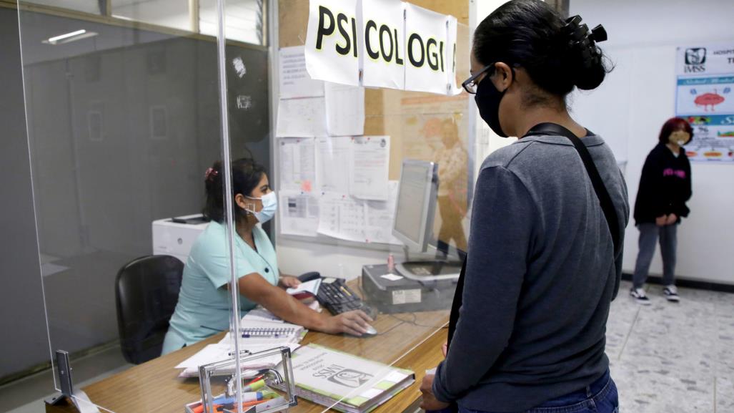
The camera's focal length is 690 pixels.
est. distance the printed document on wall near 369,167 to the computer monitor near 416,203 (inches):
10.5
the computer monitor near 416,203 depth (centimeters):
292.5
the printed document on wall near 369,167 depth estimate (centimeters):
282.8
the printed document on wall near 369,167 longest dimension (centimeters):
25.6
